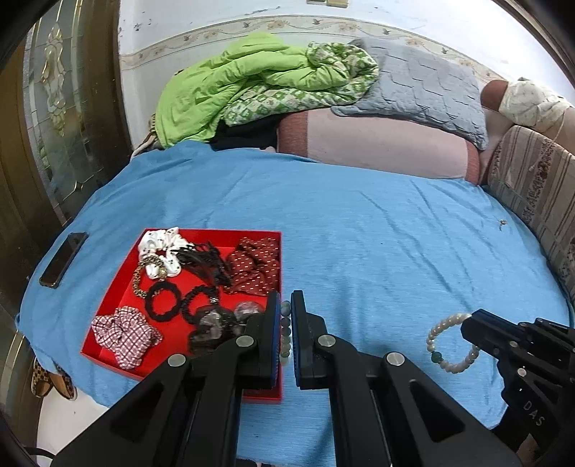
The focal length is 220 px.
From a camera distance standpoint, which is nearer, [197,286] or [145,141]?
[197,286]

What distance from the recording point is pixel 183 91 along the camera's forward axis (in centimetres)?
60.8

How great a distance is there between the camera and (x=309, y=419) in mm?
164

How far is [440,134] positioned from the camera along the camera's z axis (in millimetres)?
589

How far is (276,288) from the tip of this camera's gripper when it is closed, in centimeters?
14.6

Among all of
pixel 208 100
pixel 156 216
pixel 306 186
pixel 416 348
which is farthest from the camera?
pixel 208 100

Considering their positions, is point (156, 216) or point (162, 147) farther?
point (162, 147)

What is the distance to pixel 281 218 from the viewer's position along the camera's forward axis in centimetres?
41.6

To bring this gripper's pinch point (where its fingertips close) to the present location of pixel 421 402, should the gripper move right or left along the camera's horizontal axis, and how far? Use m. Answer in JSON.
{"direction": "right", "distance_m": 0.043}

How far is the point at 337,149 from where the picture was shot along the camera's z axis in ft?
2.155

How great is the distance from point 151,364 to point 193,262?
0.157m

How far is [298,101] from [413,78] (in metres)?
0.444

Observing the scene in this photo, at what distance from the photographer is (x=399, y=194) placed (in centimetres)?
51.2

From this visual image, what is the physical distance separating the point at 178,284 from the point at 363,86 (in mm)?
736

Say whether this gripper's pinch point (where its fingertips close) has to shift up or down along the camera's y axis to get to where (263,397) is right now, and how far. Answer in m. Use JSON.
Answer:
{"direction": "down", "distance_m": 0.106}

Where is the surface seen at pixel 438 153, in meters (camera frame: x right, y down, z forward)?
(0.539, -0.304, 0.600)

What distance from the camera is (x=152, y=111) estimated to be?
88.9 centimetres

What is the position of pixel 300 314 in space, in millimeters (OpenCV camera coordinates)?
(6, 34, 95)

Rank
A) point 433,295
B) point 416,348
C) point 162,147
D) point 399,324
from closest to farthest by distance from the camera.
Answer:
point 416,348
point 399,324
point 433,295
point 162,147

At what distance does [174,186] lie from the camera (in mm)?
494

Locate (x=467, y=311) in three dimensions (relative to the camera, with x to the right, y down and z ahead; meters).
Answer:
(0.282, 0.111, 0.244)

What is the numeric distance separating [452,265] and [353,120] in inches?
20.90

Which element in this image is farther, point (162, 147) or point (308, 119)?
point (162, 147)

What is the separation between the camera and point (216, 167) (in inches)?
22.83

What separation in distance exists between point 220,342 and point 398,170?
0.733m

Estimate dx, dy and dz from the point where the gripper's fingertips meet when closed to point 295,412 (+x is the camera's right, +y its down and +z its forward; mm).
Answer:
(10, 137, 40)

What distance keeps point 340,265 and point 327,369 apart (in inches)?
10.58
